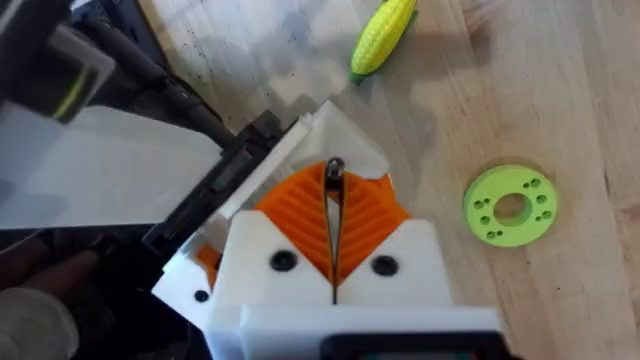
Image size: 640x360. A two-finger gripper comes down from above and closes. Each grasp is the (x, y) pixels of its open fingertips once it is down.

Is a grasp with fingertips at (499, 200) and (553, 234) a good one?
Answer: Yes

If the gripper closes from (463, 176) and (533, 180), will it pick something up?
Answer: No

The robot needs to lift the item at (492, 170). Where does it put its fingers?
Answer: [[464, 235], [504, 203]]

